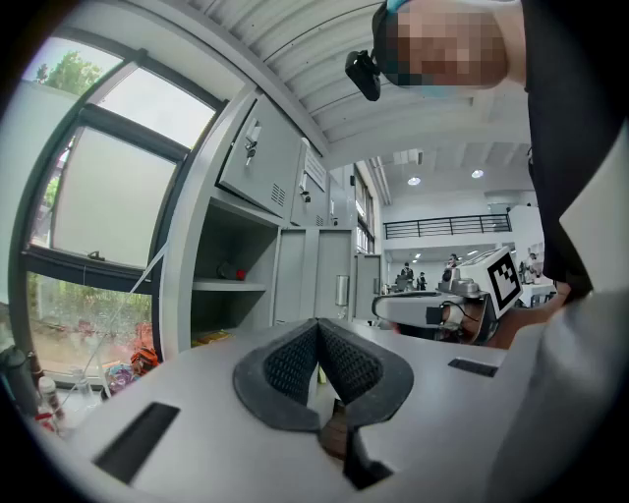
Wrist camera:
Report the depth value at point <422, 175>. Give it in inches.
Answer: about 159.6 inches
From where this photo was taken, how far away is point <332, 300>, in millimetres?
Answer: about 443 millimetres
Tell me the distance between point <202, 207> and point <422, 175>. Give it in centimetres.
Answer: about 591.1 centimetres
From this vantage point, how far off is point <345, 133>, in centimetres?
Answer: about 161.9 centimetres
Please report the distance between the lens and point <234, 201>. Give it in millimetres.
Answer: about 364 millimetres
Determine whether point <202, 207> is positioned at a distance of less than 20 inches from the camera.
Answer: yes
